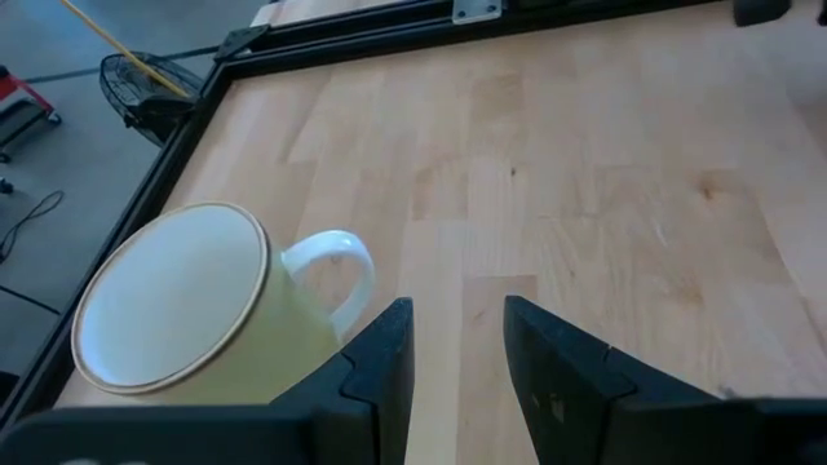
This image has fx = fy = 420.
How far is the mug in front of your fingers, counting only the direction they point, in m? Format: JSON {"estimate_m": 0.048}
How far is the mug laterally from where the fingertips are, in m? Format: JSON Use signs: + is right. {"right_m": -0.096}
